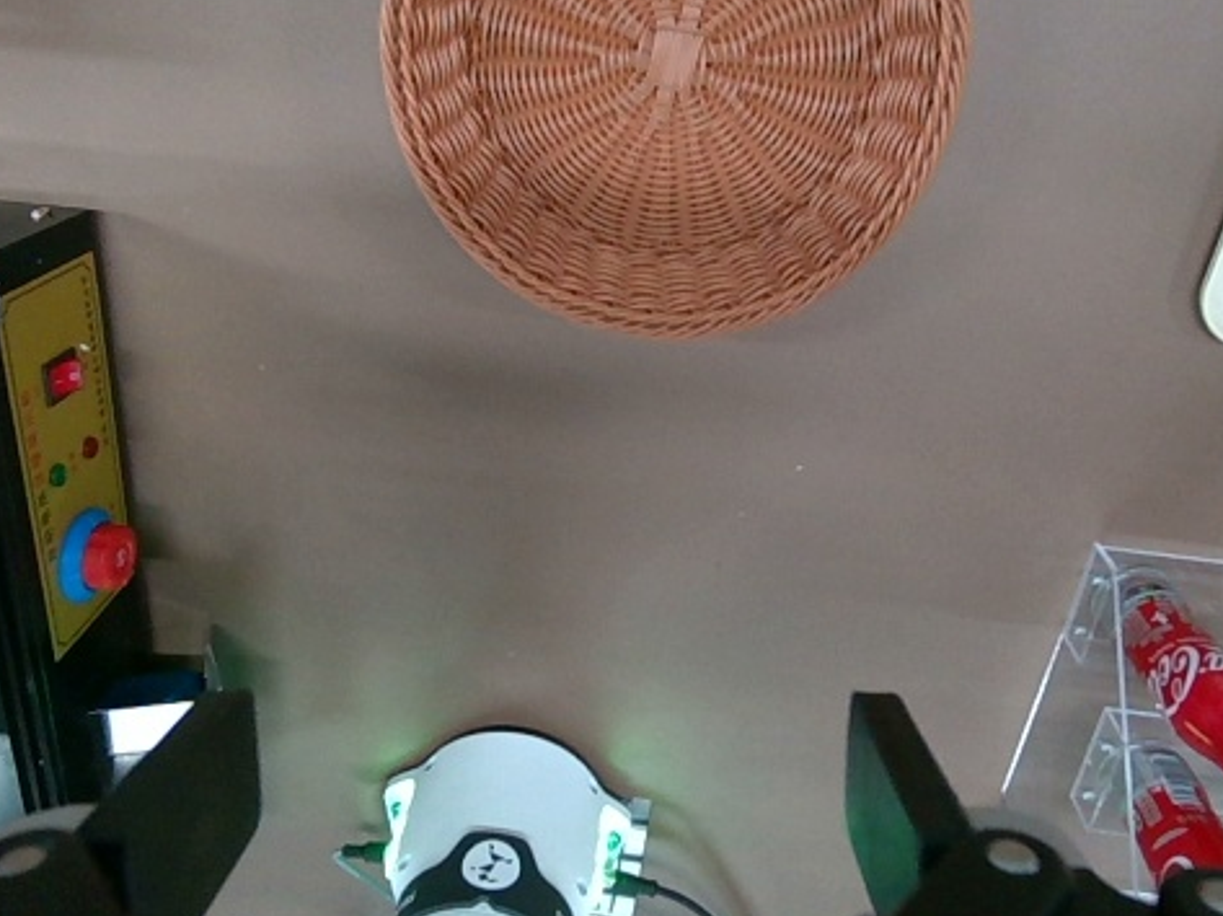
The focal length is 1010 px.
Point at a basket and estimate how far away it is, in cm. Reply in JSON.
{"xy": [676, 3], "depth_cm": 53.2}
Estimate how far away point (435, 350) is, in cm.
62.9
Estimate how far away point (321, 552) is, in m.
0.69
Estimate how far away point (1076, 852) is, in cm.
77.0
